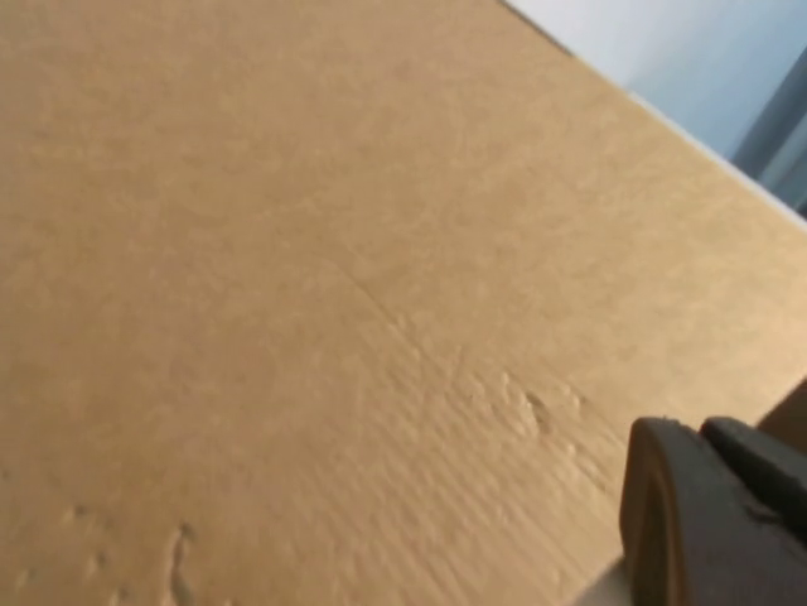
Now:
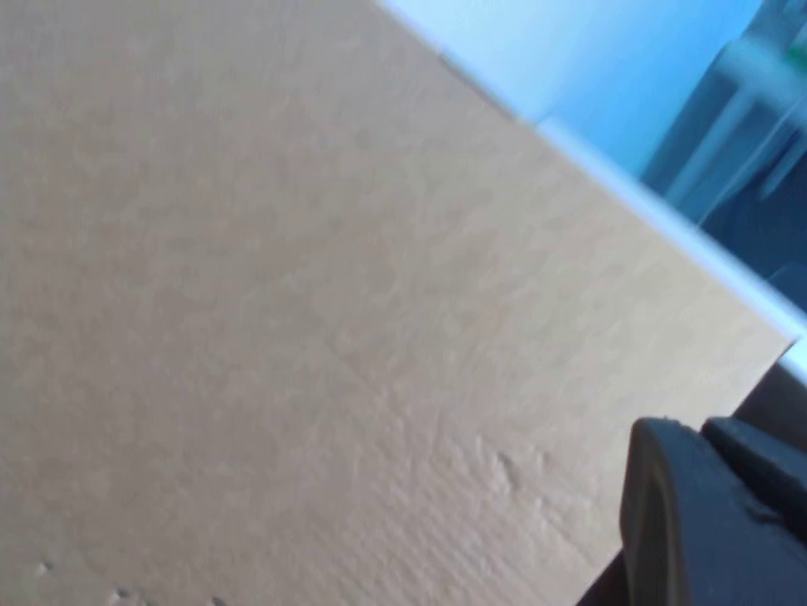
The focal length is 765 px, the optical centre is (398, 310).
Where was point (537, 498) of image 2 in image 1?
[570, 444]
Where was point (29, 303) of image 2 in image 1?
[26, 210]
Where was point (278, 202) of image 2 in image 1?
[303, 127]
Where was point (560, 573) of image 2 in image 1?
[590, 527]
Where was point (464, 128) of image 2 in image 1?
[517, 64]
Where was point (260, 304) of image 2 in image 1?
[272, 225]
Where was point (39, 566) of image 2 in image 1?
out of view
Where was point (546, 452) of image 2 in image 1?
[583, 397]
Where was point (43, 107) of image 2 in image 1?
[68, 28]
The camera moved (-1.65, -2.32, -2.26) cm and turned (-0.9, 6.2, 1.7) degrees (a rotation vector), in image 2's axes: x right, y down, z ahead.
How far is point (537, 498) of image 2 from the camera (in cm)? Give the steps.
In image 1: (570, 444)
Lens distortion: small
Corrected for the turn = (570, 444) rotated by (0.9, -6.2, -1.7) degrees = (488, 425)
Shift in y = 425 − 498 = -73 px
Pixels from centre = 425 − 310 = 115 px
Depth = (focal length × move down − pixels from centre × move ahead) / shift = (765 × (-2.32) − 115 × (-2.26)) / (-73) = (-1774.8 − (-259.9)) / (-73) = -1514.9 / (-73) = 20.8 cm
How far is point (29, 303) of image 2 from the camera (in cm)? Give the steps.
In image 1: (26, 210)
Lens distortion: small
Corrected for the turn = (26, 210) rotated by (0.9, -6.2, -1.7) degrees = (-87, 204)
Shift in x = -87 − 29 = -116 px
Pixels from centre = -87 − 398 = -485 px
Depth = (focal length × move right − pixels from centre × move ahead) / shift = (765 × (-1.65) − (-485) × (-2.26)) / (-116) = (-1262.25 − 1096.1) / (-116) = -2358.35 / (-116) = 20.3 cm
